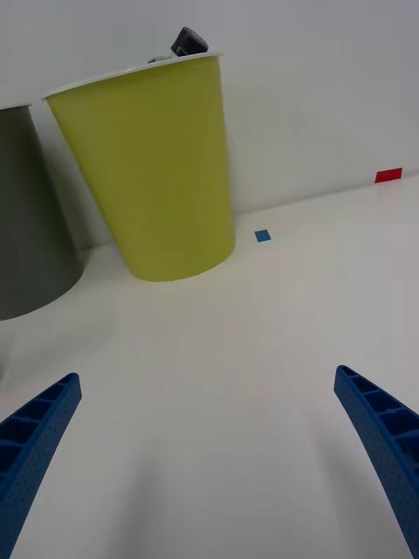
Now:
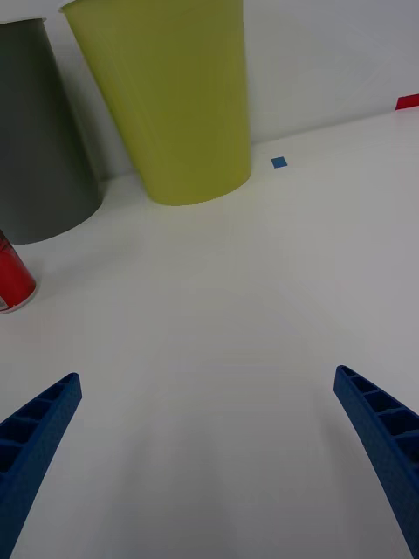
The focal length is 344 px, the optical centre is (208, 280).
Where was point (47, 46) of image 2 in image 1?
[31, 129]
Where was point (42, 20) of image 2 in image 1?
[27, 106]
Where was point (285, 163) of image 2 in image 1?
[268, 237]
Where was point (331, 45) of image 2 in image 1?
[309, 126]
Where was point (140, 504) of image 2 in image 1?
out of view
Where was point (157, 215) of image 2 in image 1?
[138, 291]
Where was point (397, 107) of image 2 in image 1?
[376, 181]
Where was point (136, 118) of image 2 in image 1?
[116, 197]
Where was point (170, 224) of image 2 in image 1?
[150, 303]
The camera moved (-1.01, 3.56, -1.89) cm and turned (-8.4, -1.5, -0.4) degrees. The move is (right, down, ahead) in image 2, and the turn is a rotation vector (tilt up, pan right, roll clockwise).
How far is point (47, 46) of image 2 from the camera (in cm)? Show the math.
Match in image 1: (31, 129)
Lens distortion: small
Corrected for the turn = (31, 129) rotated by (8.4, 1.5, 0.4) degrees = (30, 66)
Shift in y = 66 - 46 = 20 px
Pixels from centre = 66 - 280 = -214 px
Depth = (focal length * move down - pixels from centre * move ahead) / shift = (344 * 3.56 - (-214) * (-1.89)) / 20 = (1224.64 - 404.46) / 20 = 820.18 / 20 = 41.0 cm
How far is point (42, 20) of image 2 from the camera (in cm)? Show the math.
Match in image 1: (27, 106)
Lens distortion: small
Corrected for the turn = (27, 106) rotated by (8.4, 1.5, 0.4) degrees = (24, 39)
Shift in y = 39 - 20 = 19 px
Pixels from centre = 39 - 280 = -241 px
Depth = (focal length * move down - pixels from centre * move ahead) / shift = (344 * 3.56 - (-241) * (-1.89)) / 19 = (1224.64 - 455.49) / 19 = 769.15 / 19 = 40.5 cm
